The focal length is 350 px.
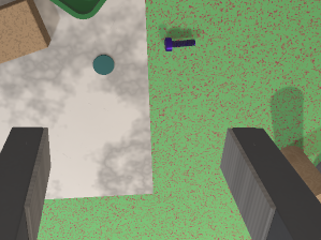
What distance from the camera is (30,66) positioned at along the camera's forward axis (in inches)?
14.97

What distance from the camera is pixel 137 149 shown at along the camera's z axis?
18.16 inches

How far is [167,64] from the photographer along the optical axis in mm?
402

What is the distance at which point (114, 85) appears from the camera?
40.7 centimetres

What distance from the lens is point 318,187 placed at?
42.5 centimetres

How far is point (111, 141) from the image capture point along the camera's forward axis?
45.0 cm
